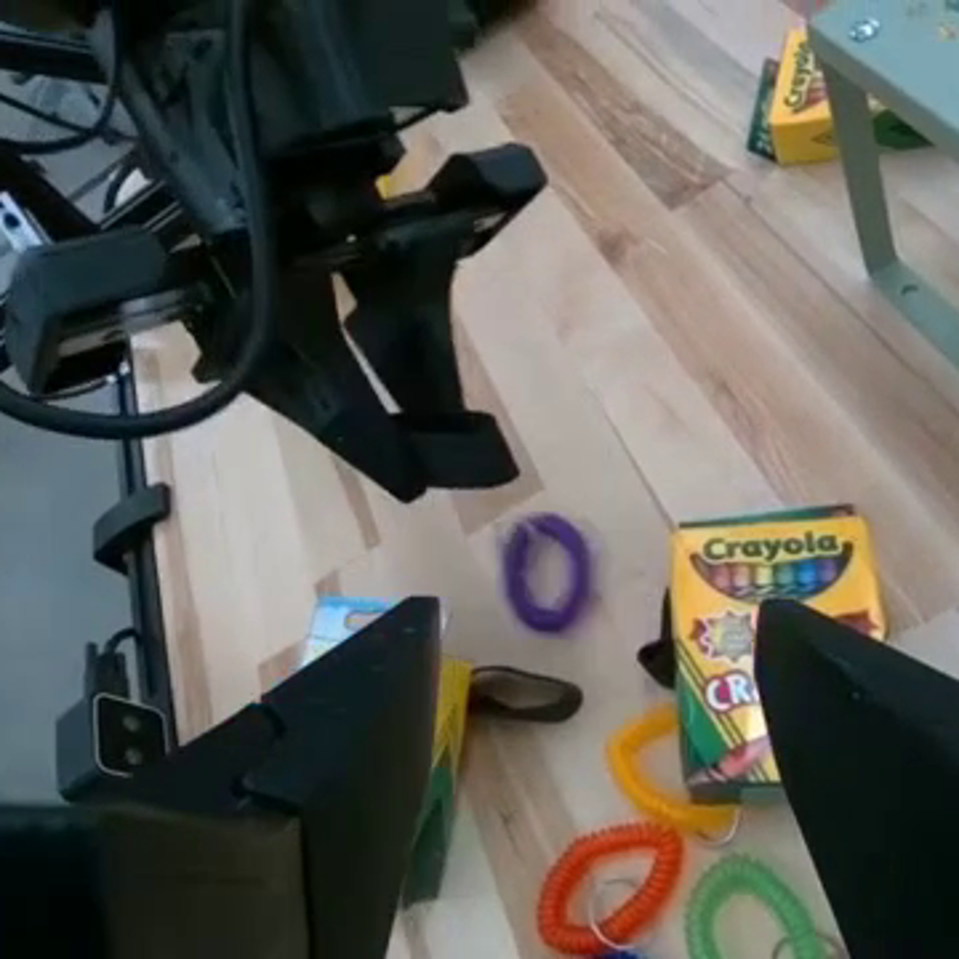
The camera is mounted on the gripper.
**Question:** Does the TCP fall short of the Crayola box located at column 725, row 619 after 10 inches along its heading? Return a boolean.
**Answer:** false

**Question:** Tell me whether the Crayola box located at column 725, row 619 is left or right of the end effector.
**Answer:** right

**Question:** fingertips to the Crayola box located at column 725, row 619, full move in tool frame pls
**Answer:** right by 2.5 inches; down by 3.9 inches; forward by 7.1 inches

